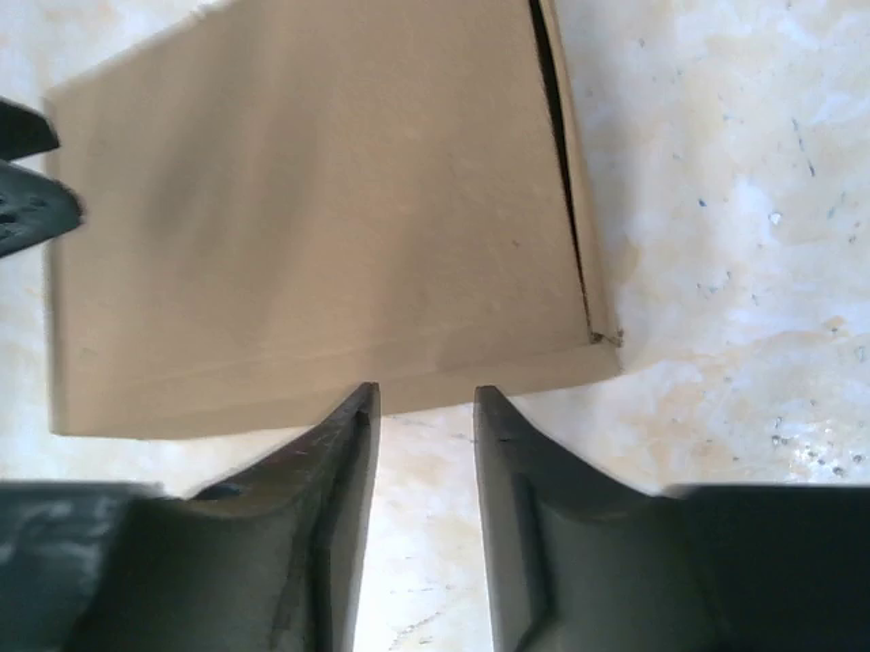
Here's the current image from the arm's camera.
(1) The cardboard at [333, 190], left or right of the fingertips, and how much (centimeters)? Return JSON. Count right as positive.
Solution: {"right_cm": -3.5}
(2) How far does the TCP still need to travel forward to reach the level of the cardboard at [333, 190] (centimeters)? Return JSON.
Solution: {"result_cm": 9.2}
